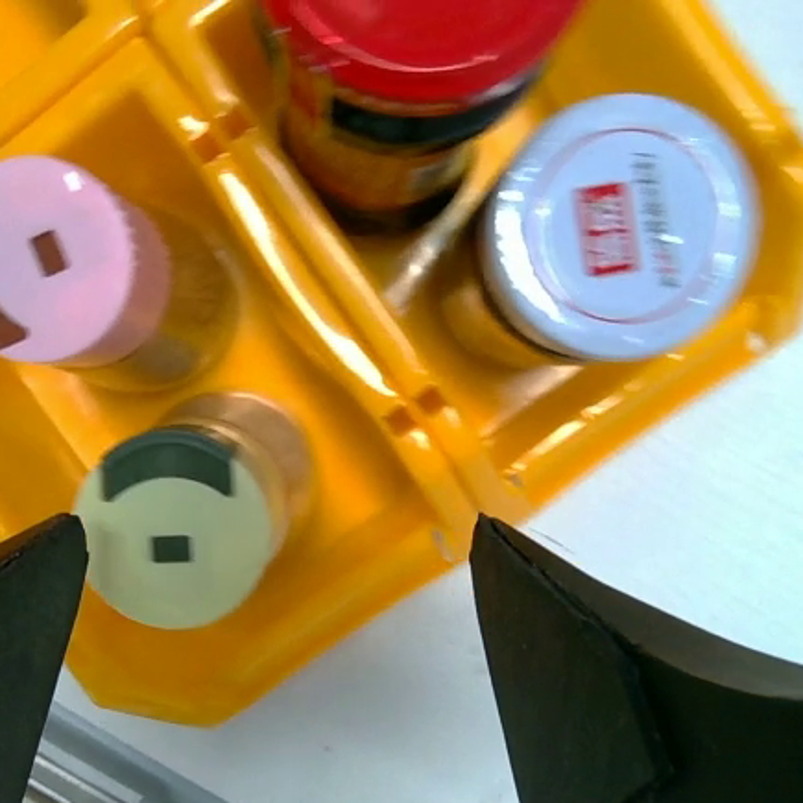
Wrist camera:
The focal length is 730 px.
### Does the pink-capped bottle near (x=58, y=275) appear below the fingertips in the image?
No.

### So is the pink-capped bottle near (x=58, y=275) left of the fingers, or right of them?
Pretty sure it's left.

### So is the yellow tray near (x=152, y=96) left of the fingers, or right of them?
Pretty sure it's left.

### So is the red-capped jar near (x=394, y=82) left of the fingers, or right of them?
Pretty sure it's right.

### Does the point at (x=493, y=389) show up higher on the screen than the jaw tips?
Yes.

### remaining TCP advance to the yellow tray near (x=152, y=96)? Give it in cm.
That'd be 10.9 cm.

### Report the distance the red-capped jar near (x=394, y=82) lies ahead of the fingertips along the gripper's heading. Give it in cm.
Around 5.1 cm to go.

